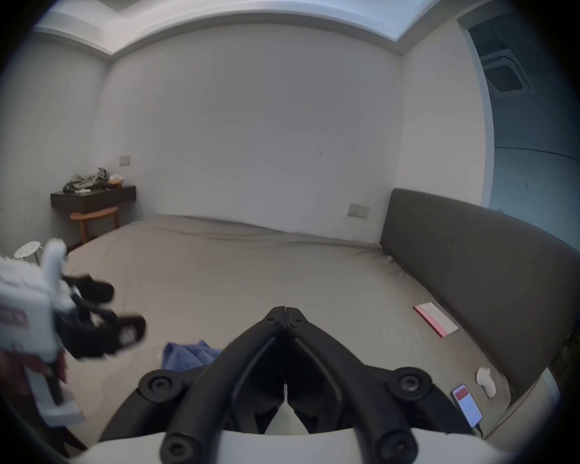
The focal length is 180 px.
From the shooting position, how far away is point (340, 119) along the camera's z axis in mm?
1184

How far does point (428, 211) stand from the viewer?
876 mm

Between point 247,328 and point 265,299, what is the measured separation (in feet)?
0.51

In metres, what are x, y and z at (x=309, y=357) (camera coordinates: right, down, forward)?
(0.009, 0.055, 0.067)

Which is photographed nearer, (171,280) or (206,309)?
(206,309)

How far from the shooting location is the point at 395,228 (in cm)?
121.6

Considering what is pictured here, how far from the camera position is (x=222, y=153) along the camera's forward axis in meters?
1.23

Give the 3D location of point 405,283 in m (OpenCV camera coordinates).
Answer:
(0.651, 0.286, 0.864)

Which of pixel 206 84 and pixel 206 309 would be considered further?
pixel 206 84

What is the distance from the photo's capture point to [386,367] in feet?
1.22

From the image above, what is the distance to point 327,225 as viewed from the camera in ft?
4.69

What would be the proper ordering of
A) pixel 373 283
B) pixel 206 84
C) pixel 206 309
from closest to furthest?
1. pixel 206 309
2. pixel 373 283
3. pixel 206 84

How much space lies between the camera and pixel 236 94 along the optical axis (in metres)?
1.09

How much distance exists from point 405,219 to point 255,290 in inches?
42.67

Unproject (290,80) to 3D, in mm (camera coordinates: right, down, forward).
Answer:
(11, -1161, 1075)

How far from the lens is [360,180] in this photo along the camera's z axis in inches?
52.33

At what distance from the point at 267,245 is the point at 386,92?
62.57 inches

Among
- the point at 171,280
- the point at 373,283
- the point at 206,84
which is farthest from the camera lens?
the point at 206,84

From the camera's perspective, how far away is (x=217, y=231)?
1.16 metres

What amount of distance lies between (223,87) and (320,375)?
1.65 m

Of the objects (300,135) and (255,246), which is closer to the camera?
(255,246)

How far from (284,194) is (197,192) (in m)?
0.71

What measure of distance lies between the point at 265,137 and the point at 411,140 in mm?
1137
